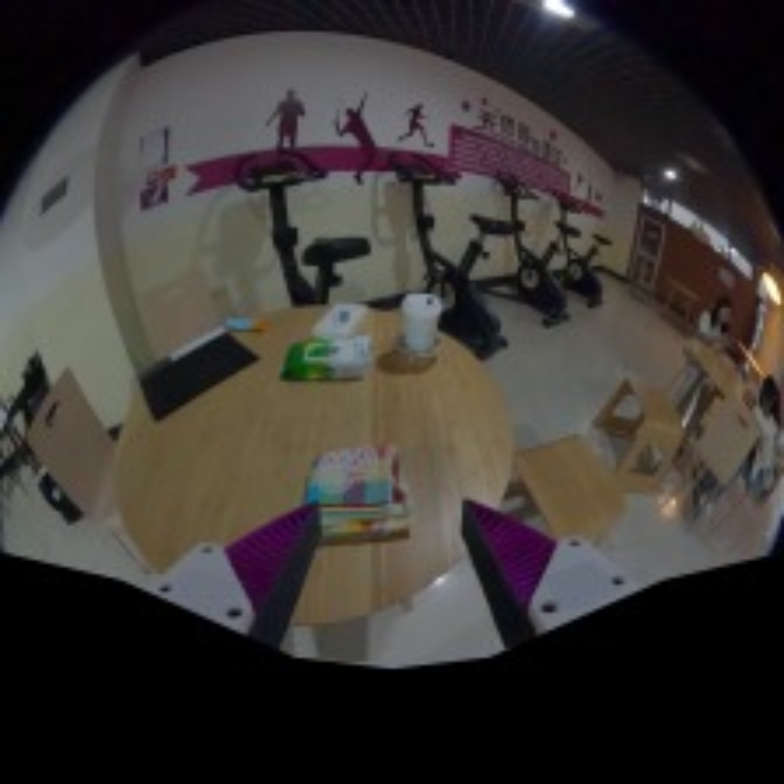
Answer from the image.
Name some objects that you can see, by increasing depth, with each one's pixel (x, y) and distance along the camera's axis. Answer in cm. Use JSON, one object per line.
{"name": "folded colorful cloth", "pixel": [358, 491], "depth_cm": 40.1}
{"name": "black folder", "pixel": [169, 386], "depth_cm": 62.4}
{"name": "white paper cup", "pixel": [421, 313], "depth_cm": 64.6}
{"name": "green white wipes pack", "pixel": [323, 358], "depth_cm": 67.4}
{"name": "wooden chair", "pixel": [575, 491], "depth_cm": 83.1}
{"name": "wooden chair", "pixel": [176, 313], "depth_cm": 122.3}
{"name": "black exercise bike", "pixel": [278, 176], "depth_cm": 126.5}
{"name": "black exercise bike", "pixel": [470, 320], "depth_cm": 232.8}
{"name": "black exercise bike", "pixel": [533, 281], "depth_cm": 293.9}
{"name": "black exercise bike", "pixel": [579, 274], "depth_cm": 362.5}

